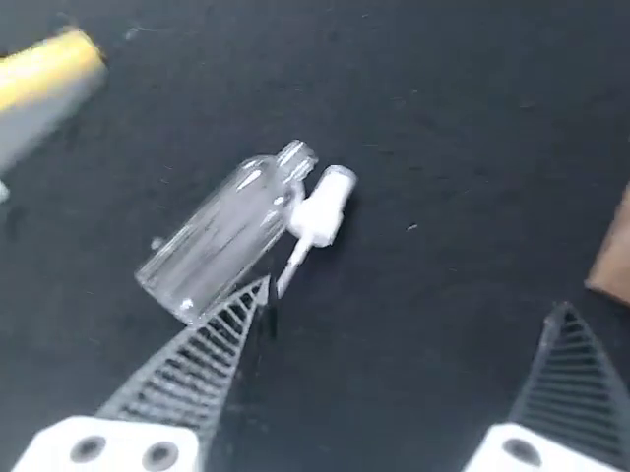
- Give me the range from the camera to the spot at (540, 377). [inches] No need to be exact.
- 4 in.
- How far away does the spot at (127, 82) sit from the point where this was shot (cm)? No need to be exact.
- 33 cm.
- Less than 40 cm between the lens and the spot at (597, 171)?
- Yes.
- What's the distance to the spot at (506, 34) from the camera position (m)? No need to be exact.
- 0.27 m.
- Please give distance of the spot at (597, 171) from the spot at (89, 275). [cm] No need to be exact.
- 29 cm.
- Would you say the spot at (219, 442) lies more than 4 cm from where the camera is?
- Yes.
